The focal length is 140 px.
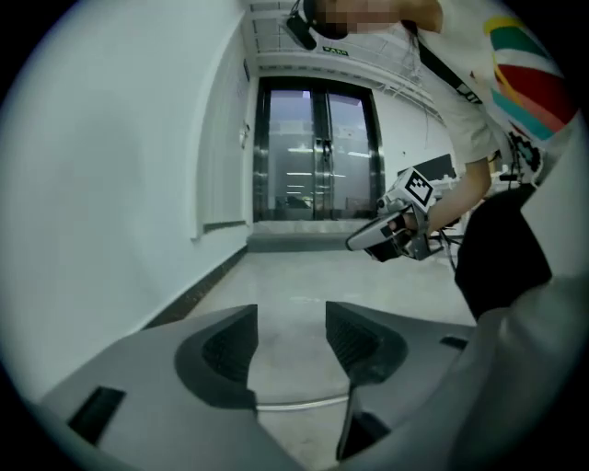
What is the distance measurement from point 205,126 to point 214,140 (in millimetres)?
135

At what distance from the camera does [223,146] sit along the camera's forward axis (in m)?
0.84

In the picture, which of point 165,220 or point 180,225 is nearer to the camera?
point 165,220

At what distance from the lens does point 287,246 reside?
1426 mm

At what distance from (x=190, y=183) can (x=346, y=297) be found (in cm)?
86.2

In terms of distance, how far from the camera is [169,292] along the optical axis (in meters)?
0.38

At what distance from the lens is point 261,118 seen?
70.01 inches

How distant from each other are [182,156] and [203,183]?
0.23 meters

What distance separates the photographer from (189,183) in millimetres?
497

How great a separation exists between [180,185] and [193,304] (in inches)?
20.36

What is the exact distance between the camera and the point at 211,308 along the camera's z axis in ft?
1.74

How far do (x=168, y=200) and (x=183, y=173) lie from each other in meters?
0.14

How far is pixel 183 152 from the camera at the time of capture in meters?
0.42

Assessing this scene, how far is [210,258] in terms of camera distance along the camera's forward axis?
73.2 cm

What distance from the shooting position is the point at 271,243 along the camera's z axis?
1433mm

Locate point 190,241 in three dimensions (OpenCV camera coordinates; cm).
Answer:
(-46.8, 2.6, 54.4)

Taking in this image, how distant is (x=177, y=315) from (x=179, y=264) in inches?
7.85

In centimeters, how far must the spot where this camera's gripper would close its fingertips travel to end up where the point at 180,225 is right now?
59.5

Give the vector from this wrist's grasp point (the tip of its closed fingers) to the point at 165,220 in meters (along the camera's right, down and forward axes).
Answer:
(-0.456, -0.107, 0.268)

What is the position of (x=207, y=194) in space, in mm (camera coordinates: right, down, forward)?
(-491, -233, 695)

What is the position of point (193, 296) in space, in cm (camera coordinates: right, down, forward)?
(-46.0, 27.9, 52.3)
